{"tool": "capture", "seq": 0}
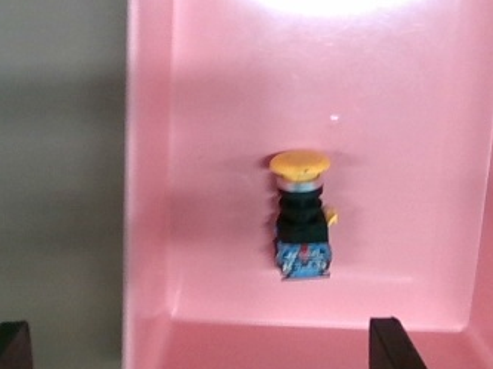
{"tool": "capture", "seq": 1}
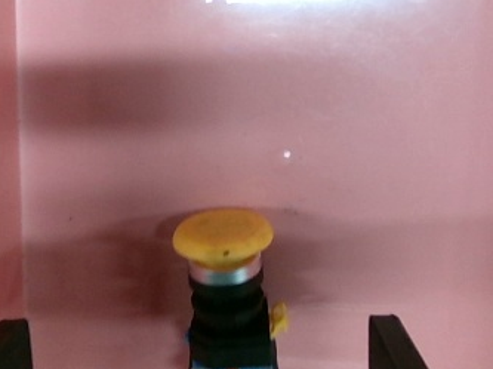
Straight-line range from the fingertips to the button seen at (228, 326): 6.1 centimeters.
